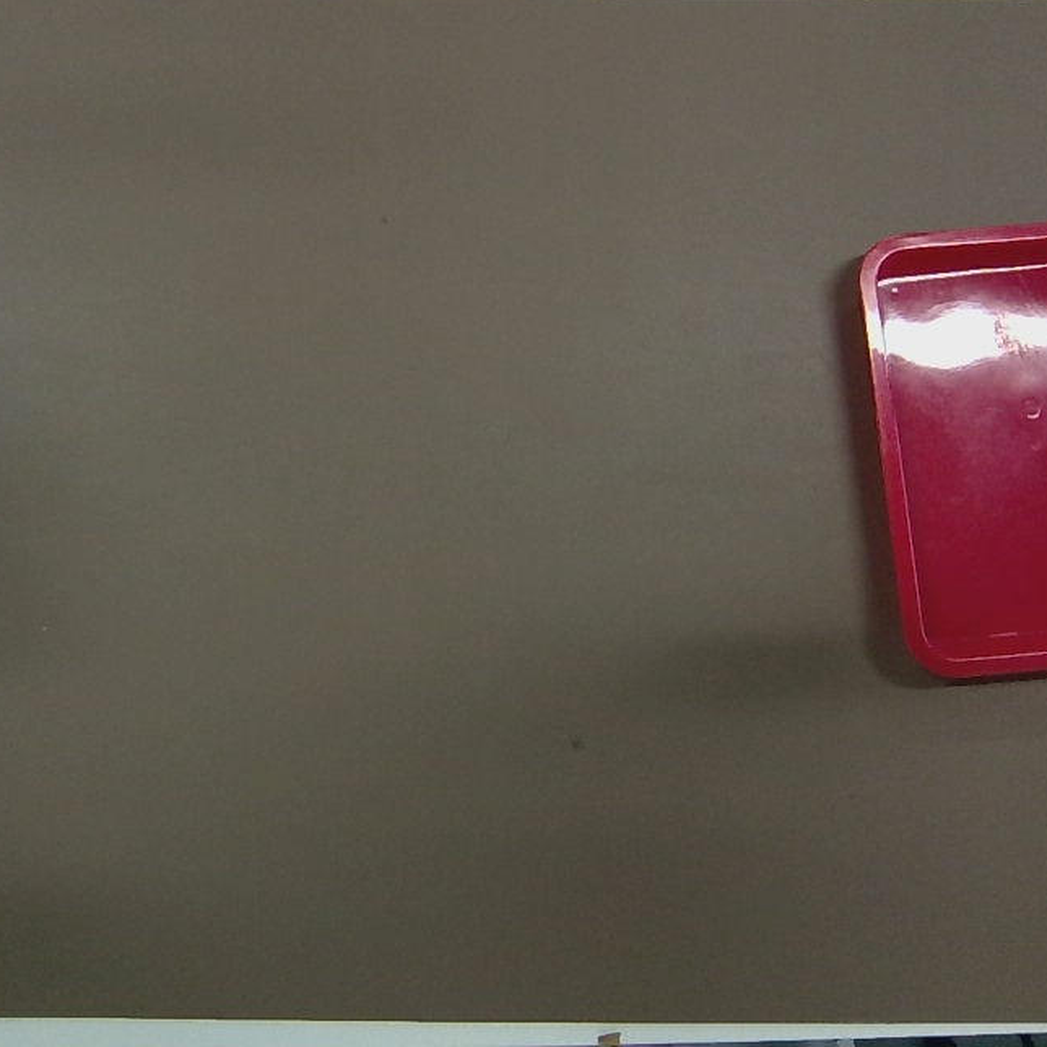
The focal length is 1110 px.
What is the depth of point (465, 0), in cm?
89.4
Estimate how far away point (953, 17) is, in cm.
88.9
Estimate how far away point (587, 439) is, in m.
0.856
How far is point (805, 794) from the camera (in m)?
0.831
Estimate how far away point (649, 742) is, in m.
0.839
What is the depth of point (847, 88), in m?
0.886
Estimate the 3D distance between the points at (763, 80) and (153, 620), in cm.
64.0
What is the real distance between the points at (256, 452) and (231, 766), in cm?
23.8
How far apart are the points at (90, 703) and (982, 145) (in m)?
0.820
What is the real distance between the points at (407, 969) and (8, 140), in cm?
70.4
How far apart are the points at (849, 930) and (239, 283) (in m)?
0.666
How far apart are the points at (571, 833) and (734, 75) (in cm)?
60.3
